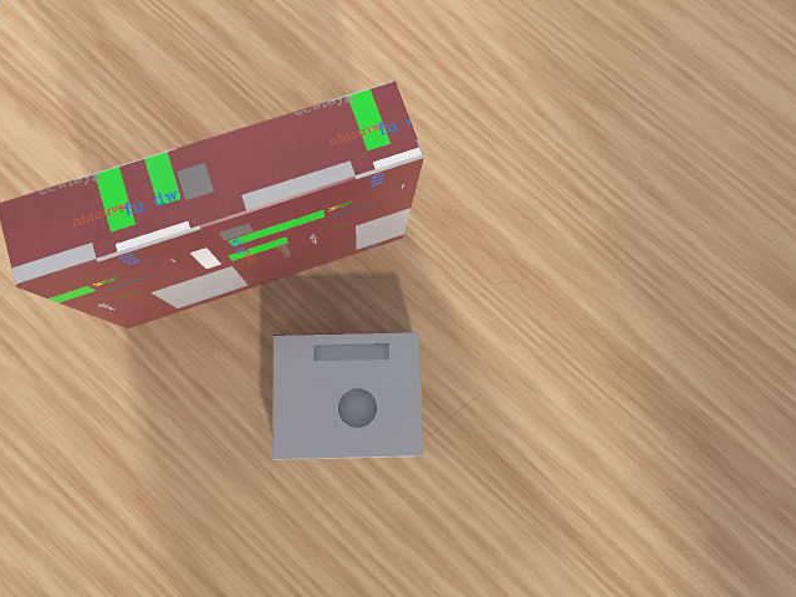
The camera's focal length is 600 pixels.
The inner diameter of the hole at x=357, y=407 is 18 millimeters.
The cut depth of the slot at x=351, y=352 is 6 millimeters.
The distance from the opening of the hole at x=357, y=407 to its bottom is 14 millimeters.
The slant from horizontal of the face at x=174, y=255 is 90 degrees.
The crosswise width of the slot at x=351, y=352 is 8 millimeters.
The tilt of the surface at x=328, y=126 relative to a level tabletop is 0 degrees.
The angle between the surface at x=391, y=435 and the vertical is 90 degrees.
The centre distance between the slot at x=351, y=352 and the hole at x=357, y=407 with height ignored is 26 millimeters.
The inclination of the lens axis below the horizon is 78 degrees.
